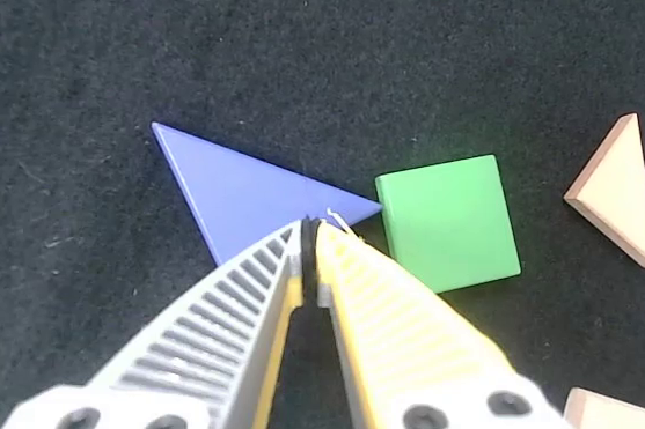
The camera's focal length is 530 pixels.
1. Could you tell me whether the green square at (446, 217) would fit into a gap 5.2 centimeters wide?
Yes
